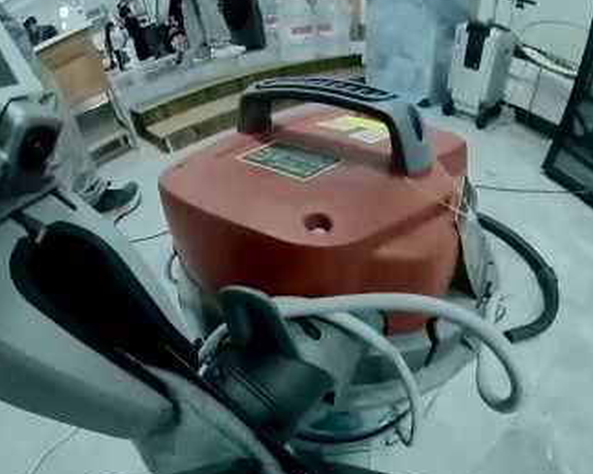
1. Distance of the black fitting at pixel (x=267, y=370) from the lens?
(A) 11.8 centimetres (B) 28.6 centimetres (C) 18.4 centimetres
(A)
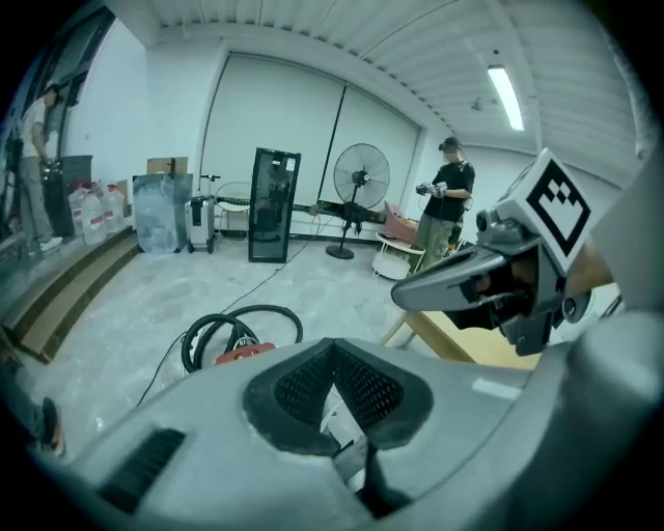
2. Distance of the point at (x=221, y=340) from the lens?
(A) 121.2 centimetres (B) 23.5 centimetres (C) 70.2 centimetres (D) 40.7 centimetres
(C)
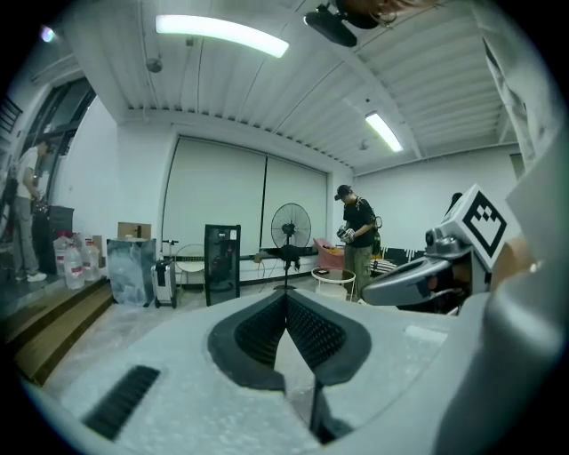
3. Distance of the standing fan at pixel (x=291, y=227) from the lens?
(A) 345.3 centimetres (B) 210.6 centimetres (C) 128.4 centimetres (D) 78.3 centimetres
(B)
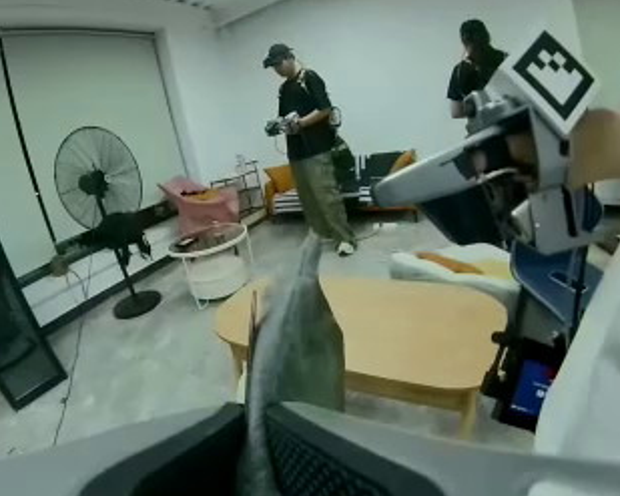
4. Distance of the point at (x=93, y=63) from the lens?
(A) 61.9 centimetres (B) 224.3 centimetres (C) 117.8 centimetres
(B)
